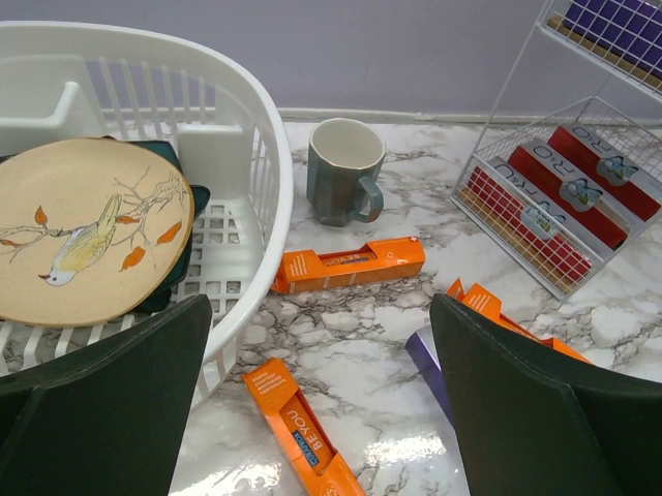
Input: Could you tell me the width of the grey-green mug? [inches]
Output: 3.1 inches
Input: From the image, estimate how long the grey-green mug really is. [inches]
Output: 4.9 inches
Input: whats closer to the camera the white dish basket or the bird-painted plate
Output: the bird-painted plate
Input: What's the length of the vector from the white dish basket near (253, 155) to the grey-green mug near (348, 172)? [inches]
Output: 4.3 inches
